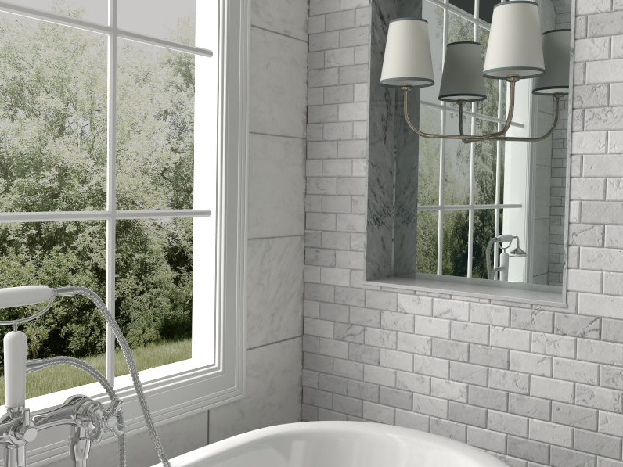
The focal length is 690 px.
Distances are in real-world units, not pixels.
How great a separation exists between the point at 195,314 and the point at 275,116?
2.47ft

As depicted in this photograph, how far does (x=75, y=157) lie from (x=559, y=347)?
21.6 feet

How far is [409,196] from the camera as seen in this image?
101 inches

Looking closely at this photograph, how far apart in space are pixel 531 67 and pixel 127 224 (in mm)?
6877

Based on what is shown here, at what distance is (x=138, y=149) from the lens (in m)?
8.34

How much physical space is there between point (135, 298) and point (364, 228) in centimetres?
644

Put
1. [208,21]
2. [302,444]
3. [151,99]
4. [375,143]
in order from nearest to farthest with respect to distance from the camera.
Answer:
[302,444] → [208,21] → [375,143] → [151,99]

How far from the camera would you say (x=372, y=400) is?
98.0 inches

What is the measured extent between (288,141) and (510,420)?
121 cm

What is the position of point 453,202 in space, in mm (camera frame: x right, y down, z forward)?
(504, -112, 2470)

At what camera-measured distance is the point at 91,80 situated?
7.75 meters

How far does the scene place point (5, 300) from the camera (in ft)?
4.93

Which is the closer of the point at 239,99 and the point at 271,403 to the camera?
the point at 239,99

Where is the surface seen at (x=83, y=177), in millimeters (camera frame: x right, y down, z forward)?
(-2565, -625, 7734)

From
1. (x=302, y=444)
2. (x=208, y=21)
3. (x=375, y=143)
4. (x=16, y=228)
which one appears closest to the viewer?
(x=302, y=444)

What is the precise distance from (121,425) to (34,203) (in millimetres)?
6179

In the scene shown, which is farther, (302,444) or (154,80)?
(154,80)

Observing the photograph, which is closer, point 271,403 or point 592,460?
point 592,460

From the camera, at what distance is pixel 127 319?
8.35 m

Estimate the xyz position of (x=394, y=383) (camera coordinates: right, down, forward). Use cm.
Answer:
(29, 52, 244)

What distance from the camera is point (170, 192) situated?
345 inches

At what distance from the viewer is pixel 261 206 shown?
95.9 inches

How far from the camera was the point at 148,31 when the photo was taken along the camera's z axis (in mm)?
8351
